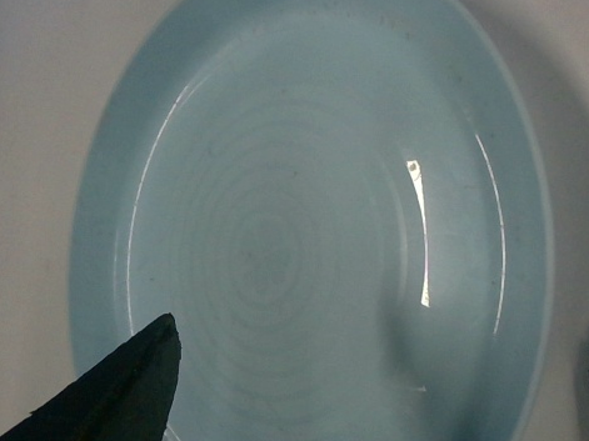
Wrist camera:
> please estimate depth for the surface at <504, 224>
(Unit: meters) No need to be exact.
It's about 0.11 meters away.
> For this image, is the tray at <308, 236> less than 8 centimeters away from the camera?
No.
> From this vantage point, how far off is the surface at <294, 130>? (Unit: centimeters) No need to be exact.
The surface at <294, 130> sits about 16 centimeters away.
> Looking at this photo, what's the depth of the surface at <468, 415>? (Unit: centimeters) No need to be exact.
Close to 11 centimeters.
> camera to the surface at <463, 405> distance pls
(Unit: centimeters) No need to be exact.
Approximately 11 centimeters.
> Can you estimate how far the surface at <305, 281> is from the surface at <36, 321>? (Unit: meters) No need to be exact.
Best guess: 0.18 meters.
